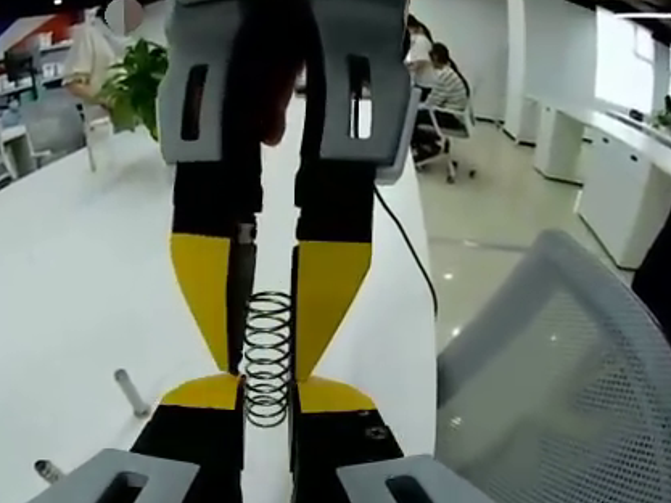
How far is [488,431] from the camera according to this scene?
25.3 centimetres

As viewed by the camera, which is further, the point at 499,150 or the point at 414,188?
the point at 499,150

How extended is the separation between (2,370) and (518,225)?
275.6 centimetres

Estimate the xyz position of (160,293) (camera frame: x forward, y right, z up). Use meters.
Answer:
(0.379, -0.214, -0.056)

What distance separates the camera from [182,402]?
0.08 m

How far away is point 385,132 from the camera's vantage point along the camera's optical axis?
0.09 metres

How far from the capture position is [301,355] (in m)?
0.10

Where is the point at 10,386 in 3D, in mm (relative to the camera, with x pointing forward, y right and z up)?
(214, -330, -161)

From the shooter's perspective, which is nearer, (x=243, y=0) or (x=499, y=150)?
(x=243, y=0)

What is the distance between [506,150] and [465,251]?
2.78 m

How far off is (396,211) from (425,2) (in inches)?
209.90

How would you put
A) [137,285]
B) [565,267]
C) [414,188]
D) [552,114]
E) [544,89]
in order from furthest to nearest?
1. [544,89]
2. [552,114]
3. [414,188]
4. [137,285]
5. [565,267]

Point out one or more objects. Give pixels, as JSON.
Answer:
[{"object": "spring", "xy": [271, 359]}]

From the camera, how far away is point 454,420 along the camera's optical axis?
0.932ft

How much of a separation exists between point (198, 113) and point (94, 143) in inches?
35.03

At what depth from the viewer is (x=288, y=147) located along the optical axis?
2.986ft

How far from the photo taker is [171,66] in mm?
91

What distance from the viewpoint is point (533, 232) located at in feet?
7.35
